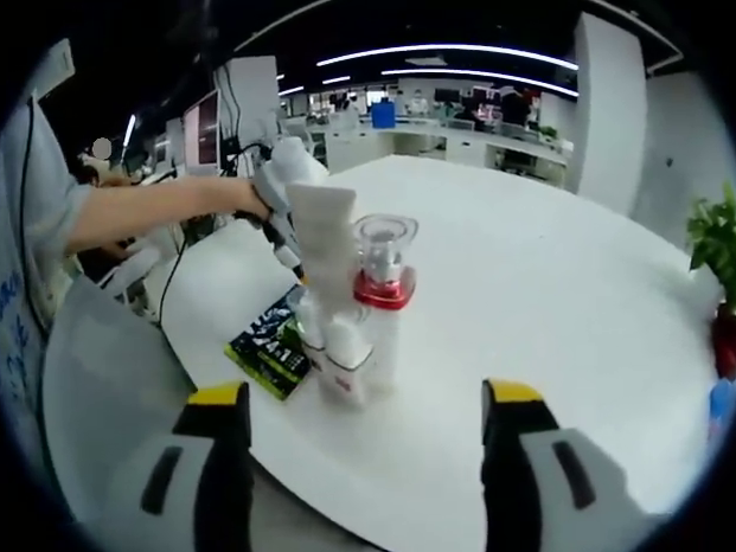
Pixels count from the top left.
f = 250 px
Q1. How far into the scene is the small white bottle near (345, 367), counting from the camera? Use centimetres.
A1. From the lens, the small white bottle near (345, 367) is about 16.7 cm away.

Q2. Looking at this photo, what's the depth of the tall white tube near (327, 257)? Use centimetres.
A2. In this image, the depth of the tall white tube near (327, 257) is roughly 17.1 cm.

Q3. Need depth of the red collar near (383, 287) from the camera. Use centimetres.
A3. Along the camera's viewing axis, the red collar near (383, 287) is 15.7 cm out.

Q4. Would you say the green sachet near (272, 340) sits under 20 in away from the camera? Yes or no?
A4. yes

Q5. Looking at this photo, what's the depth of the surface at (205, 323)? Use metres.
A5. The range from the camera to the surface at (205, 323) is 0.306 m.

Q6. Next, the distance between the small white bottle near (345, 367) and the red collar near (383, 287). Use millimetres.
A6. The distance from the small white bottle near (345, 367) to the red collar near (383, 287) is 64 mm.

